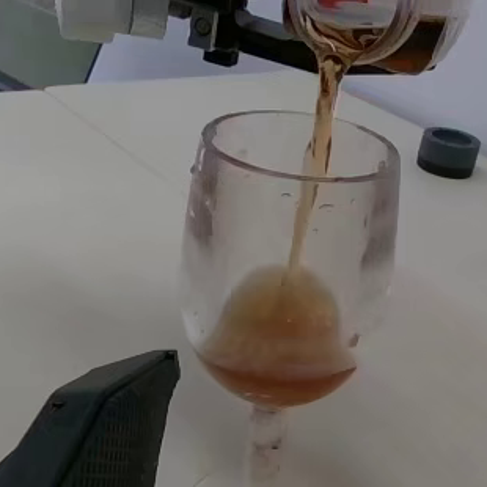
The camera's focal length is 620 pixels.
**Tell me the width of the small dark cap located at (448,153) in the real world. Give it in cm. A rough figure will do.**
6

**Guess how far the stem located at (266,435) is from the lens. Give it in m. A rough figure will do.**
0.23

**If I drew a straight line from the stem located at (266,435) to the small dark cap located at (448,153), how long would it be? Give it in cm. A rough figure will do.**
49

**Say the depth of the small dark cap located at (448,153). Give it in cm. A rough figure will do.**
64

